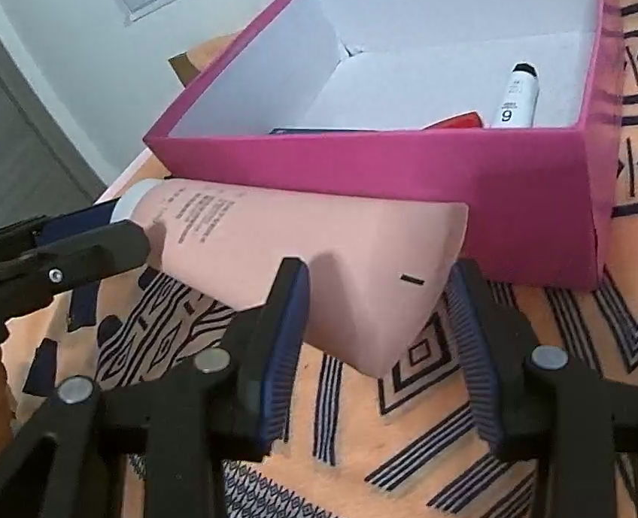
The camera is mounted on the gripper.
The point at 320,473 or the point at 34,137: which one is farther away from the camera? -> When the point at 320,473 and the point at 34,137 are compared by camera distance, the farther is the point at 34,137.
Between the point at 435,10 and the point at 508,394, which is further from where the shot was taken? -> Between the point at 508,394 and the point at 435,10, the one lying at greater depth is the point at 435,10.
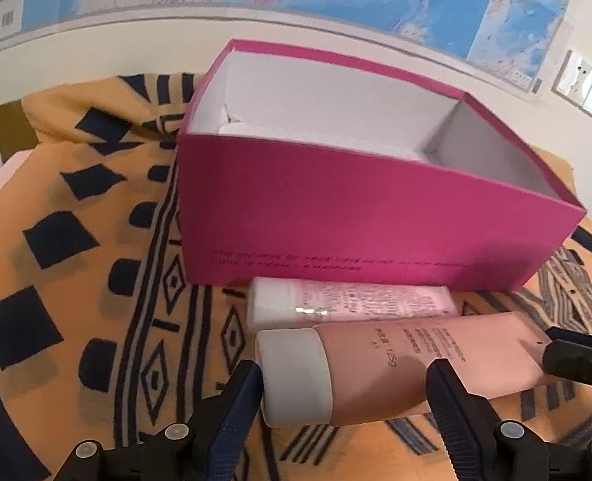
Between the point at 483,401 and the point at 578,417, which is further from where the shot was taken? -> Between the point at 578,417 and the point at 483,401, the one lying at greater depth is the point at 578,417.
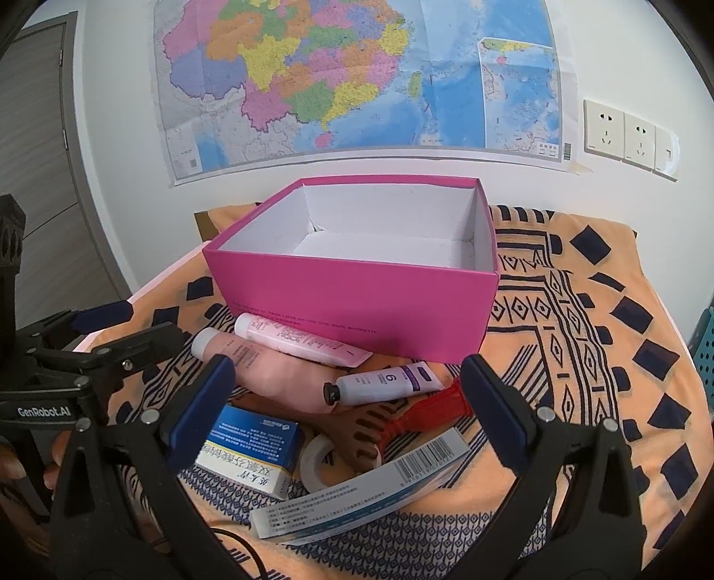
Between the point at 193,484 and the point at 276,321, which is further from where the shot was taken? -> Between the point at 276,321 and the point at 193,484, the one lying at greater depth is the point at 276,321.
